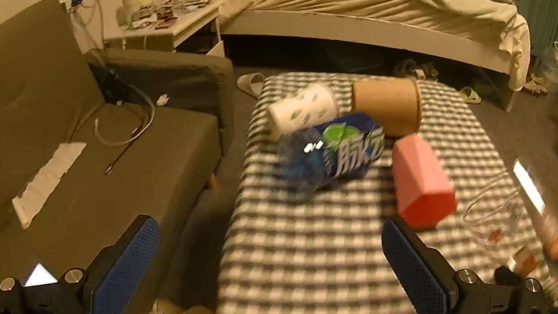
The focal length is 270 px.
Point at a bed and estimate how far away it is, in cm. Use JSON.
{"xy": [368, 6], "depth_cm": 115.5}
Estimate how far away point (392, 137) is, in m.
0.360
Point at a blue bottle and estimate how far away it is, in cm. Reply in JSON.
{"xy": [333, 152], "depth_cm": 26.8}
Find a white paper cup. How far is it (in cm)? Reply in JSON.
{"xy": [302, 108], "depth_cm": 32.6}
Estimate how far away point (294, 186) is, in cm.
30.0
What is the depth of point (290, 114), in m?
0.324
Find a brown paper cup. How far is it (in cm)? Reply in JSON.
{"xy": [386, 106], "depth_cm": 31.7}
